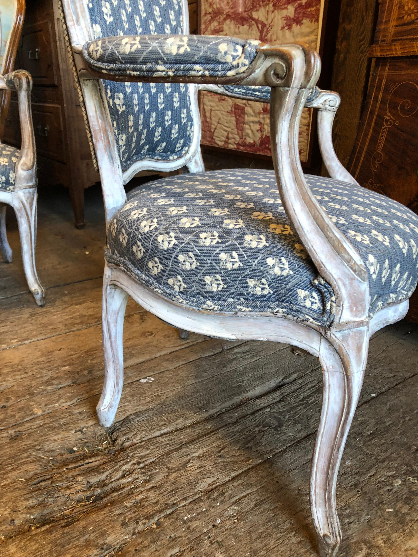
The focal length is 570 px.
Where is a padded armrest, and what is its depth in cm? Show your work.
Pixel: (170, 56)
Edge pixels: (82, 54), (254, 56)
Size in pixels = sqrt((254 - 82)^2 + (56 - 54)^2) = 172 px
True size: about 22.5 cm
Distance from the camera = focal length * true size / size in pixels = 570 * 22.5 / 172 = 74.6 cm
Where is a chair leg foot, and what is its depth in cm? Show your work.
Pixel: (112, 349)
Edge pixels: (106, 265), (107, 426)
Size in pixels = sqrt((107 - 106)^2 + (426 - 265)^2) = 161 px
True size: about 31.6 cm
Distance from the camera = focal length * true size / size in pixels = 570 * 31.6 / 161 = 111.9 cm
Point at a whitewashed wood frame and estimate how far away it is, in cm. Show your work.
Pixel: (309, 226)
Edge pixels: (184, 0), (336, 553)
Size in pixels = sqrt((336 - 184)^2 + (553 - 0)^2) = 574 px
True size: about 82.6 cm
Distance from the camera = focal length * true size / size in pixels = 570 * 82.6 / 574 = 82.0 cm
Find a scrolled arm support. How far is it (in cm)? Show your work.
Pixel: (285, 127)
Edge pixels: (164, 38), (367, 309)
Size in pixels = sqrt((367 - 164)^2 + (309 - 38)^2) = 339 px
True size: about 45.0 cm
Distance from the camera = focal length * true size / size in pixels = 570 * 45.0 / 339 = 75.7 cm
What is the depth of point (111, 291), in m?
1.052
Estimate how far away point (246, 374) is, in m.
1.441
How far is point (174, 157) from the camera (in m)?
1.250
